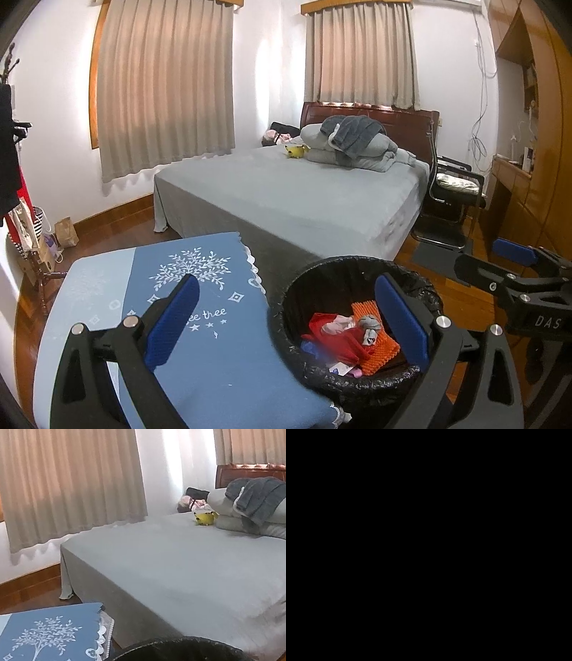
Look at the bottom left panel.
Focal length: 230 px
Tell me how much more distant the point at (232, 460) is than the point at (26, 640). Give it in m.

2.06

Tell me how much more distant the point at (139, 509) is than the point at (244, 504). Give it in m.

1.47

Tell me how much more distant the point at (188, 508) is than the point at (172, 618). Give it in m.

2.36

